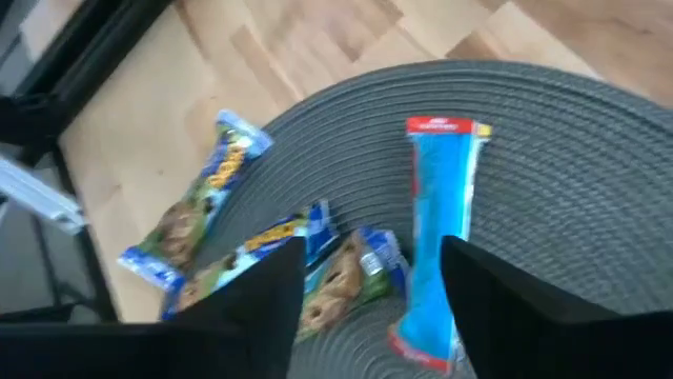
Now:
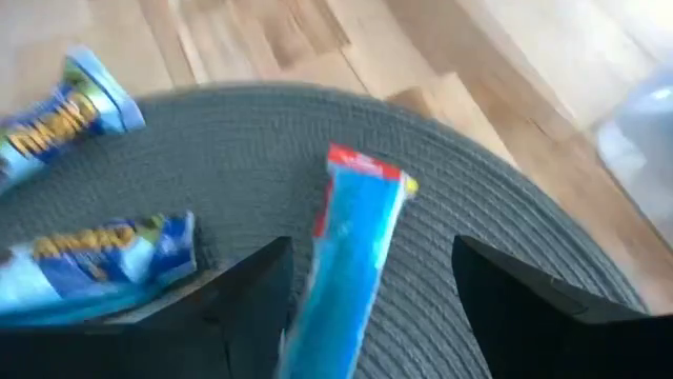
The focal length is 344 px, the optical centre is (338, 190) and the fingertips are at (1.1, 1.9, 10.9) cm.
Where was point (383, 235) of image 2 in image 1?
[464, 182]
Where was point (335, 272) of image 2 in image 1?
[432, 220]
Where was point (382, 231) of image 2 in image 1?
[463, 179]
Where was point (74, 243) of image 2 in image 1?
[265, 240]
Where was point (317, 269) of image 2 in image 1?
[419, 221]
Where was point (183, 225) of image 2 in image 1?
[320, 212]
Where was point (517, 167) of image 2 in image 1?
[597, 76]
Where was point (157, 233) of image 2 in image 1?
[306, 221]
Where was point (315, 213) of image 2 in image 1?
[410, 175]
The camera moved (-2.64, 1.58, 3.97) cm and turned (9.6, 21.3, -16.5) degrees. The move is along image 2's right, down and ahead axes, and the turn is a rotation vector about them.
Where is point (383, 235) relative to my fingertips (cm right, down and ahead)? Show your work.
In image 1: (464, 182)
Lens distortion: small
Without the rotation = (464, 182) rotated by (-9.6, -21.3, 16.5) degrees = (322, 255)
Shift in x = 322 - 383 = -61 px
Pixels from centre = 322 - 338 = -16 px
Depth = (focal length * move right - pixels from centre * move ahead) / shift = (344 * (-2.64) - (-16) * 3.97) / (-61) = (-908.16 - (-63.52)) / (-61) = -844.64 / (-61) = 13.8 cm
Right of the camera = (x - centre x) * depth / focal length = (383 - 338) * 13.8 / 344 = 1.8 cm
Down from the camera = (y - centre y) * depth / focal length = (235 - 190) * 13.8 / 344 = 1.8 cm
Offset = (right, down, depth) - fingertips = (1.8, 1.8, 13.8) - (1.1, 1.9, 10.9) = (0.7, -0.1, 2.9) cm
Is that point where the fingertips would close? no
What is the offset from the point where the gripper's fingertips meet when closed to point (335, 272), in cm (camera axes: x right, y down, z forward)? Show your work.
In image 1: (432, 220)
Lens distortion: small
Without the rotation = (432, 220) rotated by (-9.6, -21.3, 16.5) degrees = (283, 285)
Shift in x = 283 - 335 = -52 px
Pixels from centre = 283 - 338 = -55 px
Depth = (focal length * move right - pixels from centre * move ahead) / shift = (344 * (-2.64) - (-55) * 3.97) / (-52) = (-908.16 - (-218.35)) / (-52) = -689.81 / (-52) = 13.3 cm
Right of the camera = (x - centre x) * depth / focal length = (335 - 338) * 13.3 / 344 = -0.1 cm
Down from the camera = (y - centre y) * depth / focal length = (272 - 190) * 13.3 / 344 = 3.2 cm
Offset = (right, down, depth) - fingertips = (-0.1, 3.2, 13.3) - (1.1, 1.9, 10.9) = (-1.2, 1.3, 2.4) cm
Is that point where the fingertips would close? no
